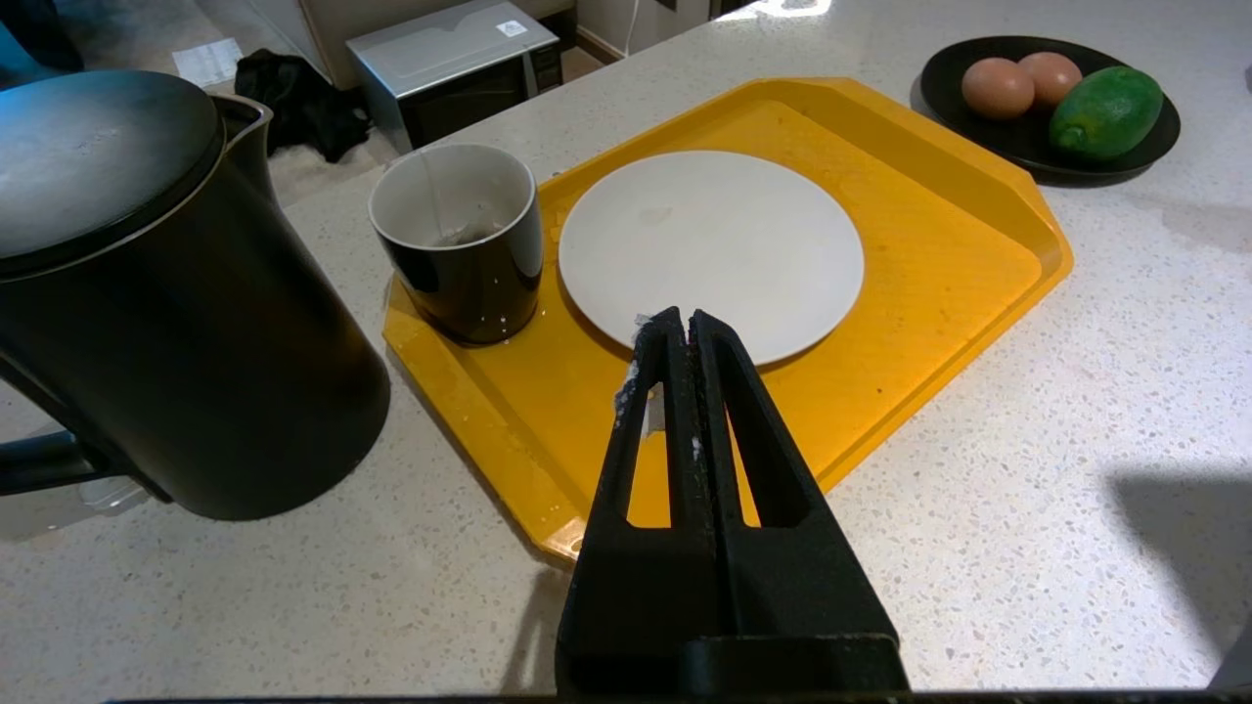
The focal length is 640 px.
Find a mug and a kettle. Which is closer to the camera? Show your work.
Mug: at (454, 198), depth ≈ 38.1 cm
Kettle: at (184, 345), depth ≈ 25.1 cm
Compare the depths: 25.1 < 38.1
Closer to the camera: kettle
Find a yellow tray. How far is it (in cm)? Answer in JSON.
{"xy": [966, 247], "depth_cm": 45.4}
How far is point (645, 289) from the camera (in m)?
0.42
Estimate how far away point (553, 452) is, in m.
0.36
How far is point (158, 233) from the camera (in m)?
0.22
